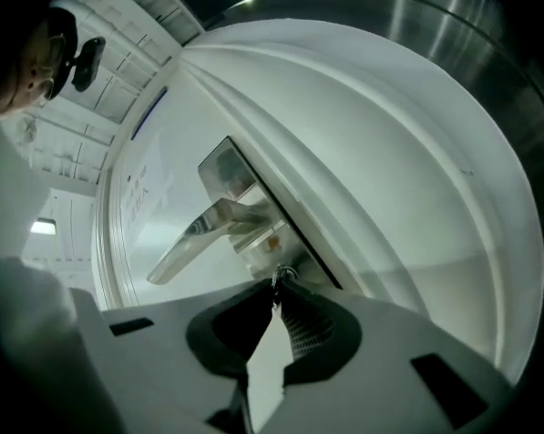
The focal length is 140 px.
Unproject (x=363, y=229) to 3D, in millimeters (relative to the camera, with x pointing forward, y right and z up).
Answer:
(84, 63, -9)

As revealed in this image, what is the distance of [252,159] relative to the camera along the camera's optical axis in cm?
15.8

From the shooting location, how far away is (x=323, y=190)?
9.8 centimetres

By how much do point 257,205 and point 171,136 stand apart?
0.307 meters

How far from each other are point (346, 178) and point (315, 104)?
69 mm

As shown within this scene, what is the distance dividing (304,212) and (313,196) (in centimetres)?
2.7

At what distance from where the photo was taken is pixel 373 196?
0.079 metres

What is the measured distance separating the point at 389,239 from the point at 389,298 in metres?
0.047

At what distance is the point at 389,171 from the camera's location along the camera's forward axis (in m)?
0.070

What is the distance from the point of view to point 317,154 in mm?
98

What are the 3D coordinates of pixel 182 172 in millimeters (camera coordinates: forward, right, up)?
(216, -160, 79)

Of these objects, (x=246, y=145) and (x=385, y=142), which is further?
(x=246, y=145)

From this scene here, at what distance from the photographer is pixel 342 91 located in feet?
0.260

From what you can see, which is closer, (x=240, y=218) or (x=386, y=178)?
(x=386, y=178)

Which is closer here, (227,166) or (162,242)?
(227,166)

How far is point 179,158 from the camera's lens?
0.226m

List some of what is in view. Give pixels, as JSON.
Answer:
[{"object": "key", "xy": [279, 277]}]

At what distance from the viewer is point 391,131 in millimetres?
66
